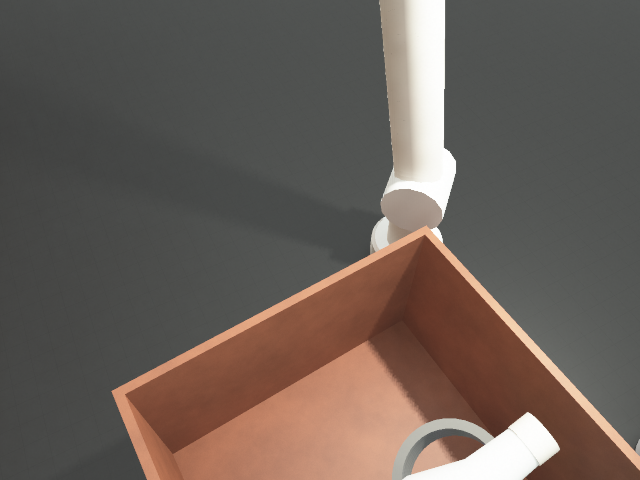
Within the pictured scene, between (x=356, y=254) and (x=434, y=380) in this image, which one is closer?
(x=434, y=380)

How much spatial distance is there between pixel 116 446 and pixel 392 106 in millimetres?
431

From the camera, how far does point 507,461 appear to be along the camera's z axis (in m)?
0.354

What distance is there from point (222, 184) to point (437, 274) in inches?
14.45

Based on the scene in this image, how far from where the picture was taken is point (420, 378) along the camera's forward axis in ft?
1.932

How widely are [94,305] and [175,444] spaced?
0.210m

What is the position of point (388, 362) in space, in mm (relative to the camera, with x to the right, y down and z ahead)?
(76, 135, 600)

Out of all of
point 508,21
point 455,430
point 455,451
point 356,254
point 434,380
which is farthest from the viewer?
point 508,21

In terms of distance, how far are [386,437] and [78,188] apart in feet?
1.723

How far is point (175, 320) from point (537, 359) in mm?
397

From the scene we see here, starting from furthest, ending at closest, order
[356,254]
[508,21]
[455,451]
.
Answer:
[508,21] → [356,254] → [455,451]

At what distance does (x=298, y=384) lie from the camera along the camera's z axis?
585mm

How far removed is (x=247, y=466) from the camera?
535mm

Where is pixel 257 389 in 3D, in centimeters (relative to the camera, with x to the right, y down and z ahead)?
(-6.2, 14.9, 54.2)

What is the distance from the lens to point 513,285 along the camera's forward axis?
662 millimetres

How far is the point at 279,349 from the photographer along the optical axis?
1.645 feet

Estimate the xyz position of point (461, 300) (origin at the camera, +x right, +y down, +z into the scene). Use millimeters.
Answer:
(128, 55, 490)

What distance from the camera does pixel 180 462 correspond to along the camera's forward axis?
53.7 centimetres

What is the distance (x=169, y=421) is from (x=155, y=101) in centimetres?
55.0

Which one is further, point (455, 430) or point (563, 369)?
point (563, 369)

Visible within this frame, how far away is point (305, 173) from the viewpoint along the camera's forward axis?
77.0 cm

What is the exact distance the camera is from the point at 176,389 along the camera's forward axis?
447 millimetres
